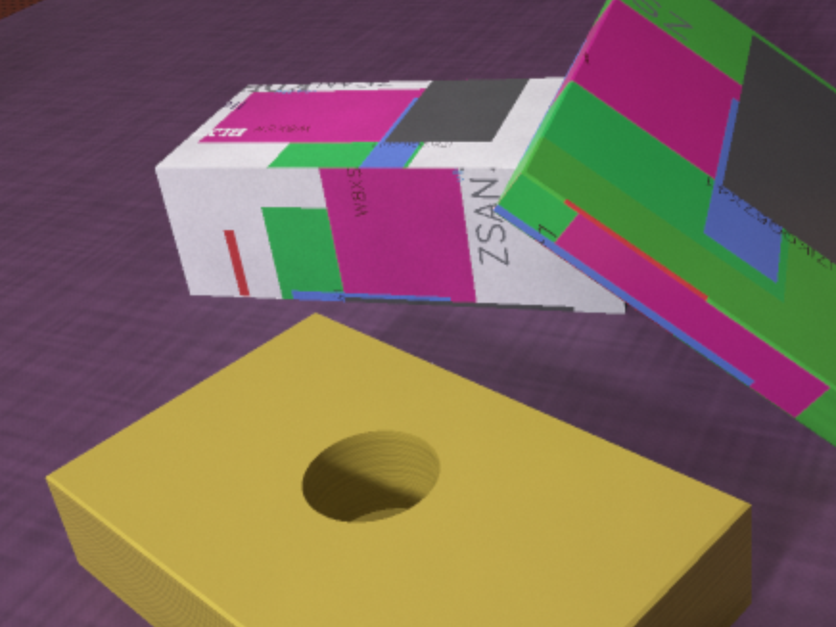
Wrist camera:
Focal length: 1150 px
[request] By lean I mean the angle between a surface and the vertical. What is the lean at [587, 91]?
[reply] 51°
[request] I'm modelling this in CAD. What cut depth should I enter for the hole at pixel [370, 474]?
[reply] 17 mm
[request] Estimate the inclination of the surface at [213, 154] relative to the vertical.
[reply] 90°
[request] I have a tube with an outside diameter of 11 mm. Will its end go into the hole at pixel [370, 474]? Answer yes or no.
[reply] yes
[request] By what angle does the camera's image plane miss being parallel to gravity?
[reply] 31°
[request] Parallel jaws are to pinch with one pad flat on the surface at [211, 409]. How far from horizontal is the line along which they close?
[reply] 90°
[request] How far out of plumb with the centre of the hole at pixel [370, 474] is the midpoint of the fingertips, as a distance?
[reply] 63 mm
